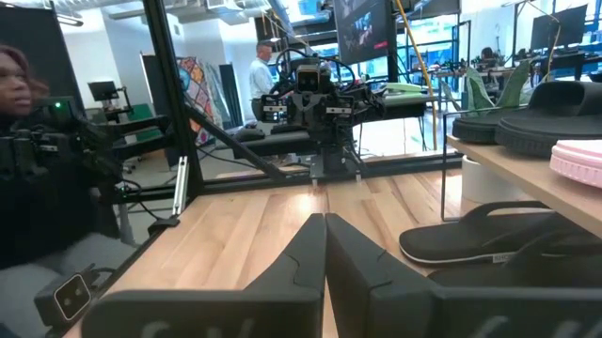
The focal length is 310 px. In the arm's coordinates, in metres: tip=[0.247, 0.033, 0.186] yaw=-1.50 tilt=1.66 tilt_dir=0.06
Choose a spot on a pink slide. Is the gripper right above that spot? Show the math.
Pink slide: at (576, 162)
Where the gripper would land: below the image
Offset right in the image ≈ 0.192 m
Offset up in the image ≈ 0.119 m
Image right, in the arm's axes = (cos(yaw), sin(yaw)) = (cos(-1.50), sin(-1.50)) = (0.071, -0.997)
Image up, in the arm's axes = (-sin(yaw), cos(yaw)) = (0.997, 0.071)
Move = offset right * image right + offset up * image up = 0.192 * (0.071, -0.997) + 0.119 * (0.997, 0.071) = (0.132, -0.183) m
Goal = tip + move = (0.247, 0.033) + (0.132, -0.183) = (0.379, -0.150) m
Distance to move = sqrt(0.132^2 + (-0.183)^2) = 0.226 m
Lined up (within 0.02 m)? 0.226 >= 0.02, so no
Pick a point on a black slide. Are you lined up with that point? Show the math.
Black slide: at (485, 238)
Where the gripper would land: below the image
Offset right in the image ≈ 0.214 m
Offset up in the image ≈ 0.270 m
Image right, in the arm's axes = (cos(yaw), sin(yaw)) = (cos(-1.50), sin(-1.50)) = (0.071, -0.997)
Image up, in the arm's axes = (-sin(yaw), cos(yaw)) = (0.997, 0.071)
Move = offset right * image right + offset up * image up = 0.214 * (0.071, -0.997) + 0.270 * (0.997, 0.071) = (0.284, -0.194) m
Goal = tip + move = (0.247, 0.033) + (0.284, -0.194) = (0.531, -0.161) m
Distance to move = sqrt(0.284^2 + (-0.194)^2) = 0.344 m
Lined up (within 0.02 m)? 0.344 >= 0.02, so no
